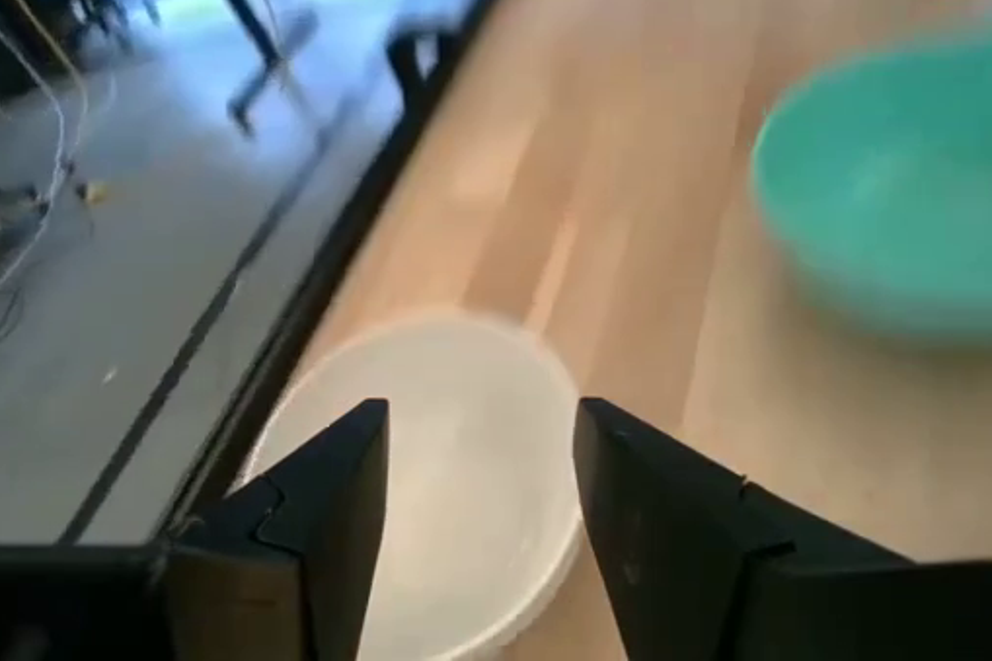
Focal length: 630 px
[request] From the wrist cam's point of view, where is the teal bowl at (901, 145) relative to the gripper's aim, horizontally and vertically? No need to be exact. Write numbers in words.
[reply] right by twenty-one centimetres; up by three centimetres
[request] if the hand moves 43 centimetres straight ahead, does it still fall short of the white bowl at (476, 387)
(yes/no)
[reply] no
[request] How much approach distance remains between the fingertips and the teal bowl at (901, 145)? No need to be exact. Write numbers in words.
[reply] twenty-one centimetres
